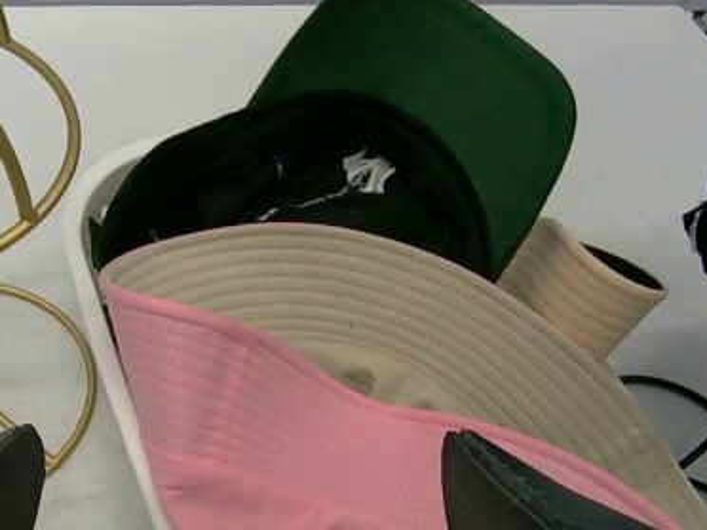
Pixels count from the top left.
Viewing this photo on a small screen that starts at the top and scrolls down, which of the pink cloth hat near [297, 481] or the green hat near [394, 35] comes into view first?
The green hat.
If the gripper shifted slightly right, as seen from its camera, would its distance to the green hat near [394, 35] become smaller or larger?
Smaller.
